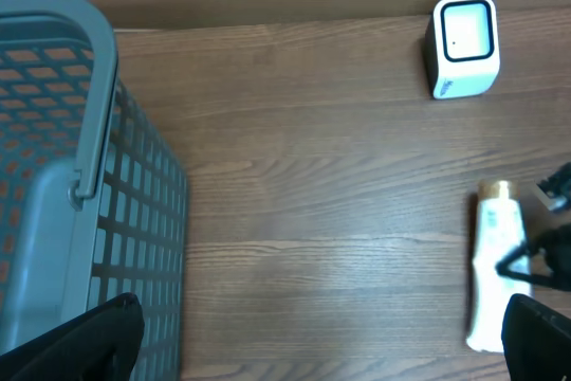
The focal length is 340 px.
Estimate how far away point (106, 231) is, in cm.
26.7
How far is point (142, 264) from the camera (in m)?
0.34
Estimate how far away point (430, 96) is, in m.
0.54
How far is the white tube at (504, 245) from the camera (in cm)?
43.6
